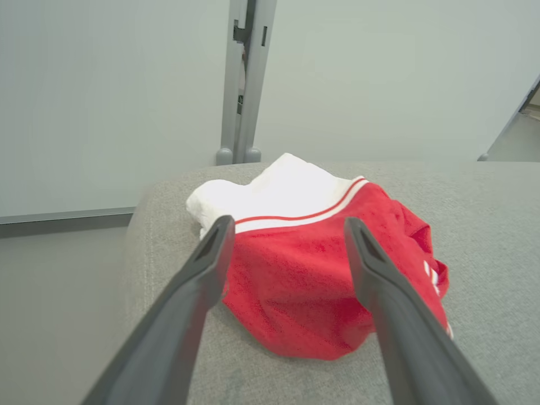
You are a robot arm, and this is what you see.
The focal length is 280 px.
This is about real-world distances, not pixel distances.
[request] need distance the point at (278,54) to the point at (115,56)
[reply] 30.2 cm
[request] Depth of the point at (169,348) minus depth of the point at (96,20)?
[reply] -37.3 cm
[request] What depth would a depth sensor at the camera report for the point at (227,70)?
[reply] 55.1 cm
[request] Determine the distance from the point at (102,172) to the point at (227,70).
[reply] 34.7 cm
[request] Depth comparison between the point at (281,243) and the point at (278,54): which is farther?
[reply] the point at (278,54)
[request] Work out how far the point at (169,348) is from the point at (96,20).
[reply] 55.8 cm
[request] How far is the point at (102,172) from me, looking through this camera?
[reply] 60.0 cm
